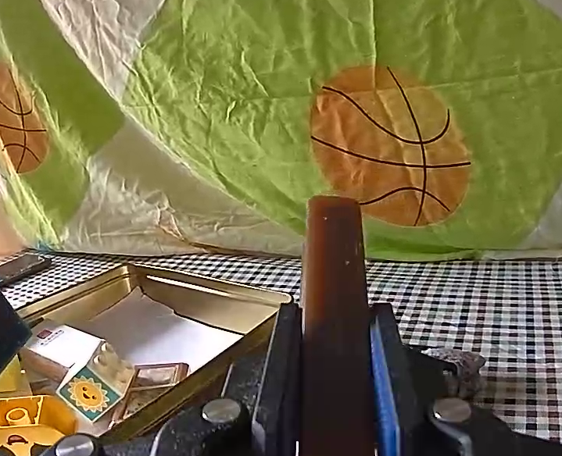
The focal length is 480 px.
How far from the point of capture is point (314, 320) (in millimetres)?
113

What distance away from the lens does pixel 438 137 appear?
42.9cm

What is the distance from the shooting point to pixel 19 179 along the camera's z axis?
612 millimetres

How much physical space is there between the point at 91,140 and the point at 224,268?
0.241 meters

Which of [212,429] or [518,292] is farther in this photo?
[518,292]

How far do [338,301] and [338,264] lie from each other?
1.1 centimetres

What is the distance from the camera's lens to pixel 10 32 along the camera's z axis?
56.3 centimetres

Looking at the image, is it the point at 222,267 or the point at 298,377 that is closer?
the point at 298,377

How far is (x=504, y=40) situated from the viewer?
1.252 feet

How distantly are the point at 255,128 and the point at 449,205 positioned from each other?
0.688ft

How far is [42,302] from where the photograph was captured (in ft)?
1.224

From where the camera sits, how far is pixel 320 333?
0.110m

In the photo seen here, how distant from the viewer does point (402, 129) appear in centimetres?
43.8

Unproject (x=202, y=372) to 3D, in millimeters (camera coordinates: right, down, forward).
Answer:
(-45, 80, 256)

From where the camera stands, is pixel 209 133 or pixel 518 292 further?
pixel 209 133

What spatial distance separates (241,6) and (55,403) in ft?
1.298

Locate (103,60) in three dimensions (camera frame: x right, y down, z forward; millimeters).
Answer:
(-219, -197, 529)

